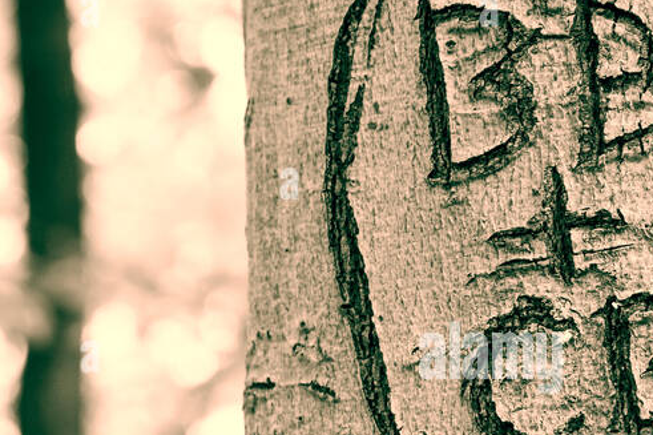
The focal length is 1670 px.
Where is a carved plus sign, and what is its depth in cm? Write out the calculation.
Position in the image: (555, 230)
Endpoints: (508, 262), (607, 208)
Size in pixels = √((607 - 508)² + (262 - 208)²) = 113 px
Actual size ≈ 4.1 cm
Distance = focal length × actual size / size in pixels = 1670 × 4.1 / 113 = 60.6 cm
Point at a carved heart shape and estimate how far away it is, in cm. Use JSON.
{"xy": [615, 281], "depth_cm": 61.2}
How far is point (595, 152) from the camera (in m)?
0.616
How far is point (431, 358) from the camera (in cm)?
62.5
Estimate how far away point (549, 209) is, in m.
0.617
